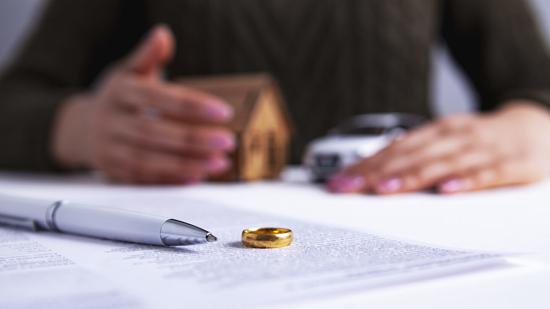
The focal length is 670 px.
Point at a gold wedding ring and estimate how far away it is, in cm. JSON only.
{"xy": [266, 237], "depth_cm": 27.5}
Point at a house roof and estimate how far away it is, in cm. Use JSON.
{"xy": [240, 94], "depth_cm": 47.8}
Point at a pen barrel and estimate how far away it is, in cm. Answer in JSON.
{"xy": [109, 224], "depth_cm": 28.4}
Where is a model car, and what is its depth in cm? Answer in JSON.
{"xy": [355, 141], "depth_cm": 46.3}
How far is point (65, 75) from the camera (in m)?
0.63
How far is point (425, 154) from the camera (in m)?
0.42
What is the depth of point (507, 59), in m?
0.61
